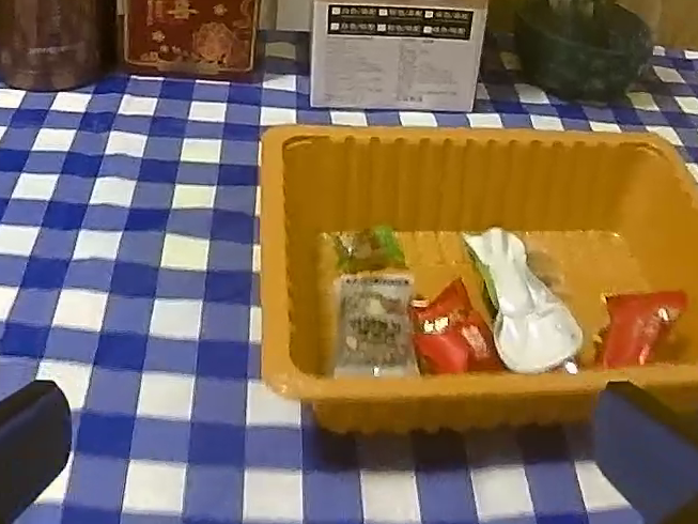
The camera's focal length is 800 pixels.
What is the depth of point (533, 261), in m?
0.486
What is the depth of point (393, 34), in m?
0.603
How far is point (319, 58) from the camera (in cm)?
61.4
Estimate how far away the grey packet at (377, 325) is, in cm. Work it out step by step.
Real span ≈ 4.0 cm
Edges: (337, 325), (412, 325)
Span in pixels = 412 - 337 = 75 px
Depth = focal length × real span / span in pixels = 800 × 4.0 / 75 = 42.7 cm
